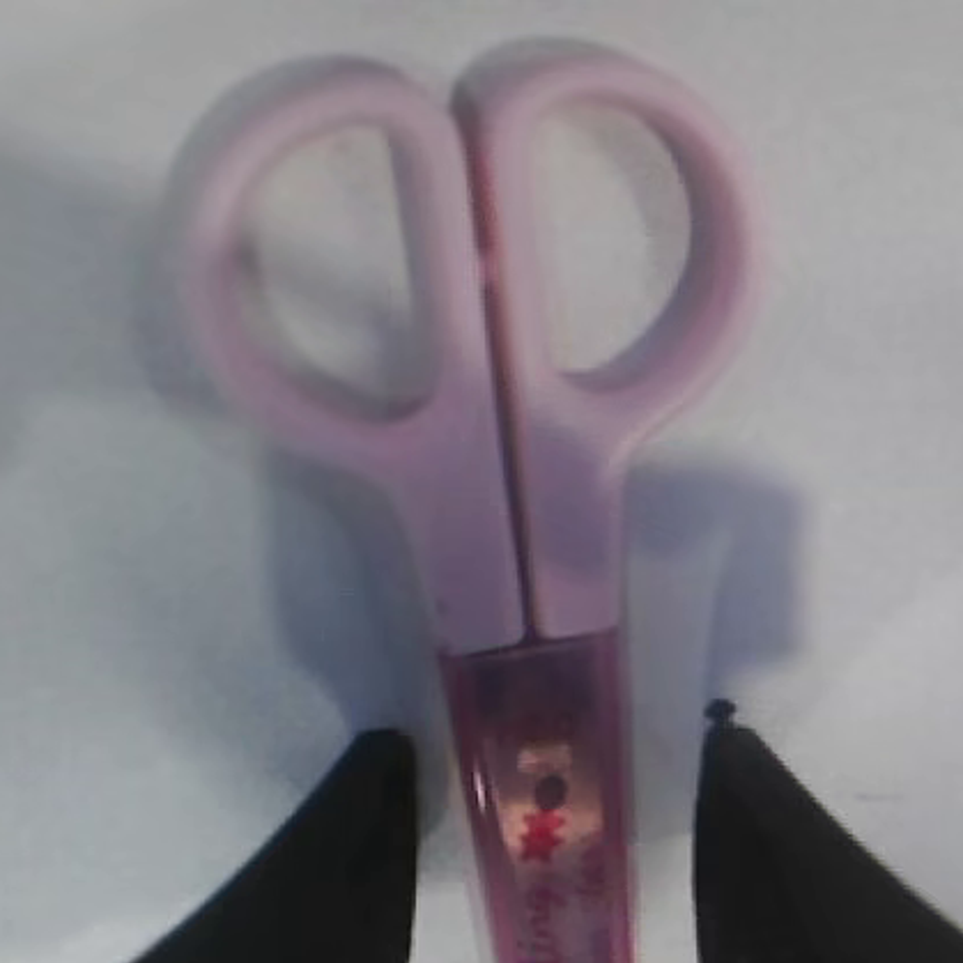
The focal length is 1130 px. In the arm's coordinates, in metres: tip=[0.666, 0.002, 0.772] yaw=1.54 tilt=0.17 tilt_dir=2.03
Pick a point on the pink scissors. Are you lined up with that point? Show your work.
Pink scissors: at (502, 472)
Going straight down, the gripper lands at: (556, 806)
Error right in the picture ≈ -0.005 m
Error up in the picture ≈ 0.036 m
Picture right, in the arm's axes = (cos(yaw), sin(yaw)) = (cos(1.54), sin(1.54)) = (0.031, 1.000)
Picture up, in the arm's axes = (-sin(yaw), cos(yaw)) = (-1.000, 0.031)
Move = error right × picture right + error up × picture up = -0.005 × (0.031, 1.000) + 0.036 × (-1.000, 0.031) = (-0.036, -0.004) m
Target = tip + move = (0.666, 0.002) + (-0.036, -0.004) = (0.630, -0.002) m
Distance to move = √((-0.036)² + (-0.004)²) = 0.036 m
Lined up (within 0.02 m)? 0.036 ≥ 0.02, so no
